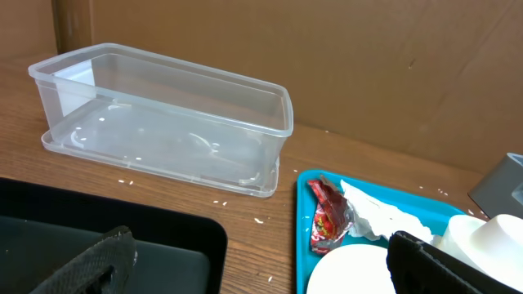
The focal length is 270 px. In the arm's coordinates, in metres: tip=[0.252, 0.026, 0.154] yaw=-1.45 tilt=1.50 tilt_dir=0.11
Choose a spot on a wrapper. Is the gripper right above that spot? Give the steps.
Wrapper: at (328, 216)
Going straight down, the gripper lands: below the image
Gap right in the image ≈ 0.127 m
Gap up in the image ≈ 0.186 m
Image right, in the arm's axes = (cos(yaw), sin(yaw)) = (cos(-1.45), sin(-1.45)) = (0.121, -0.993)
Image up, in the arm's axes = (-sin(yaw), cos(yaw)) = (0.993, 0.121)
Move = gap right × image right + gap up × image up = 0.127 × (0.121, -0.993) + 0.186 × (0.993, 0.121) = (0.200, -0.104) m
Target = tip + move = (0.252, 0.026) + (0.200, -0.104) = (0.452, -0.078) m
Length of the move = √(0.200² + (-0.104)²) = 0.225 m
Lined up (within 0.02 m)? 0.225 ≥ 0.02, so no
